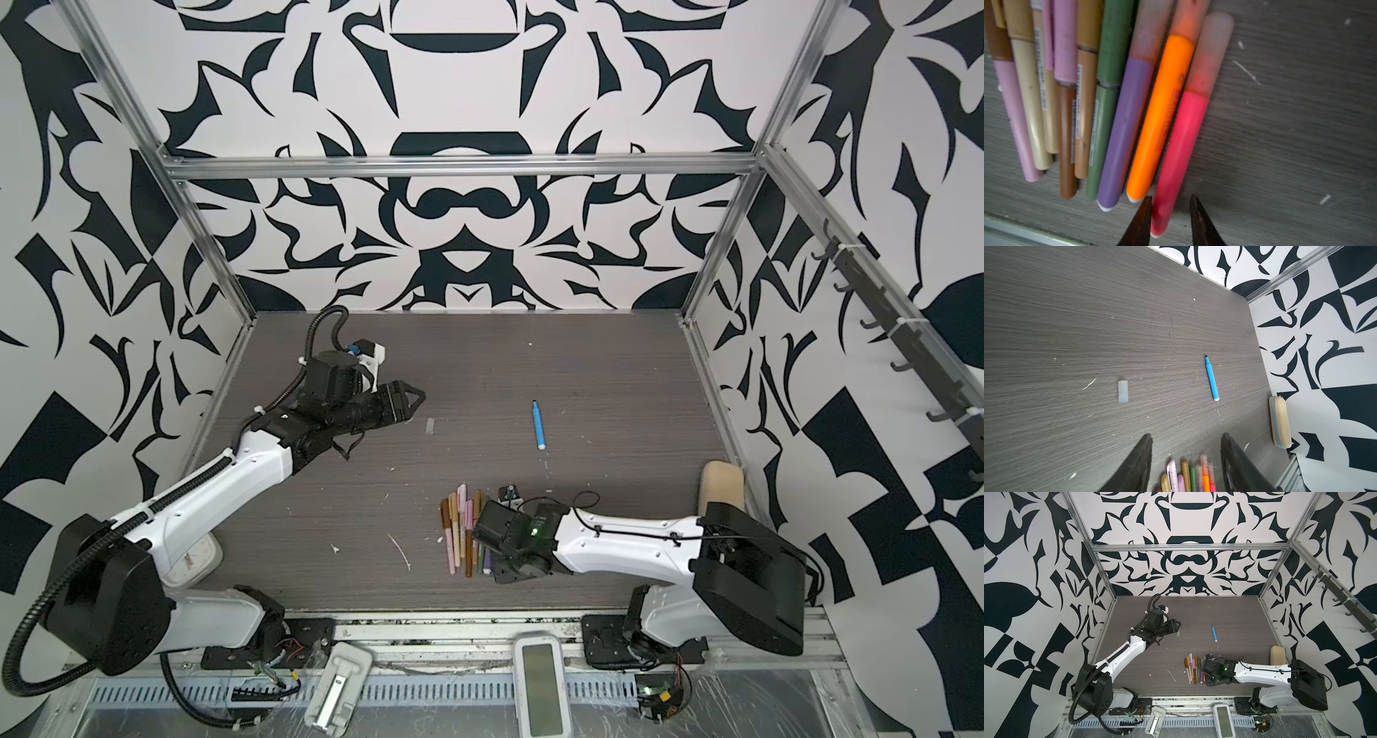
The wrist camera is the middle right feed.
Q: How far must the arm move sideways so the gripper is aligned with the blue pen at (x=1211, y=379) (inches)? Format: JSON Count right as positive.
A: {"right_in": 3}
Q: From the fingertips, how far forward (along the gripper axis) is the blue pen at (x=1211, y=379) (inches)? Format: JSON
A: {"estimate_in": 10}
